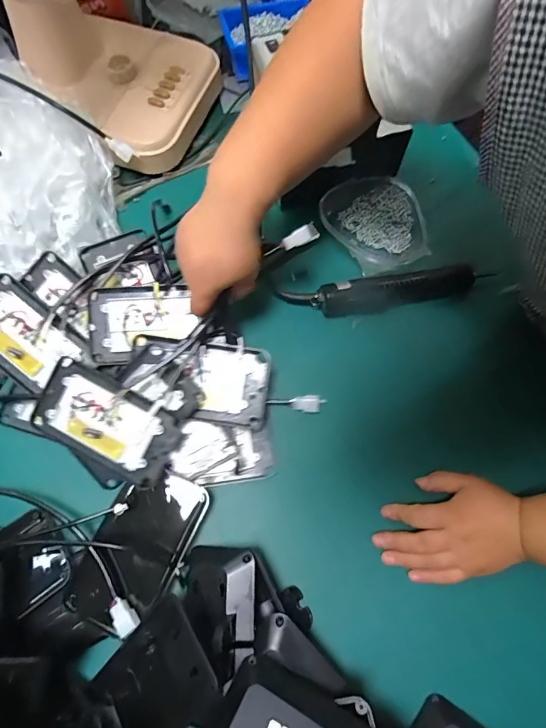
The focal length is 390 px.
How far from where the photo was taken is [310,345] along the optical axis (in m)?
0.499

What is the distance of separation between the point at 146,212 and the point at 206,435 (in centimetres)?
34.3

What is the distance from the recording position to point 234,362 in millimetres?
443

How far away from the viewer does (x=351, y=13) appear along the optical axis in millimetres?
319

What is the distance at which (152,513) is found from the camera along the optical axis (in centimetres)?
42.0

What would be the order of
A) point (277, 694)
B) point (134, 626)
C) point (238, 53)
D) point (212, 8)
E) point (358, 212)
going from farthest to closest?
1. point (212, 8)
2. point (238, 53)
3. point (358, 212)
4. point (134, 626)
5. point (277, 694)

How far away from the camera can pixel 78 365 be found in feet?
1.456

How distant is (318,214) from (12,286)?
1.297 feet

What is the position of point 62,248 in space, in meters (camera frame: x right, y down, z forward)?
(-0.264, -0.144, 0.503)

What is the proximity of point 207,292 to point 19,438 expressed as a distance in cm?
28.8

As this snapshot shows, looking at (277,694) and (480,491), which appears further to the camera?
(480,491)

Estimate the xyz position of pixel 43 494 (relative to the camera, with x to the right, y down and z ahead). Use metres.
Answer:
(-0.254, 0.145, 0.427)

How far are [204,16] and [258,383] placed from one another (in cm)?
69.2

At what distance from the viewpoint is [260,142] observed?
13.43 inches

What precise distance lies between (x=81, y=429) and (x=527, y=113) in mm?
457

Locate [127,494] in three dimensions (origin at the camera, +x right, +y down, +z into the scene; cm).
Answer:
(-15.4, 13.9, 40.8)

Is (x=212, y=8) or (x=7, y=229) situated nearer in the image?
(x=7, y=229)

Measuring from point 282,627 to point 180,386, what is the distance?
0.845ft

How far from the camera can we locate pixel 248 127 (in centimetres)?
34.6

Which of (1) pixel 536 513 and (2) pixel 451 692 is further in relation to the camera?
(2) pixel 451 692

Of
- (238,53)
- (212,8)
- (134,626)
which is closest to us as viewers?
(134,626)

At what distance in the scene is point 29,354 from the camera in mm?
455

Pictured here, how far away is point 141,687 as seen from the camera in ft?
1.126
